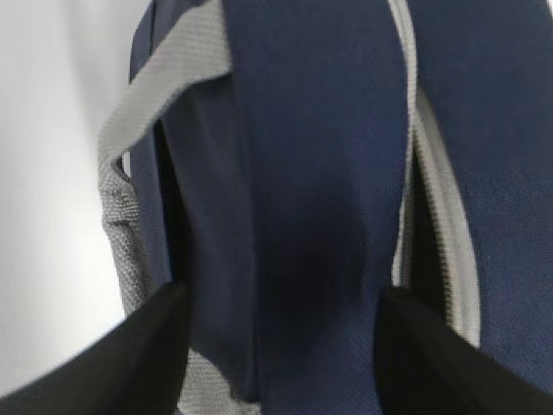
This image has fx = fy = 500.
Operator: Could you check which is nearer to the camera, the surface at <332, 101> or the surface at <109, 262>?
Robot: the surface at <332, 101>
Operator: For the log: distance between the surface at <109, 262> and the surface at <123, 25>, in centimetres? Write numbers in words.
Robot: sixteen centimetres
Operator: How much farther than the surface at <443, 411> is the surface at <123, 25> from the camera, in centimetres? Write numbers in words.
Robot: twenty-five centimetres
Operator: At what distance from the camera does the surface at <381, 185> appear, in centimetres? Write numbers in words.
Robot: twelve centimetres
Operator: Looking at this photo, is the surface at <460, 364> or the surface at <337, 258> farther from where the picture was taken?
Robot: the surface at <337, 258>
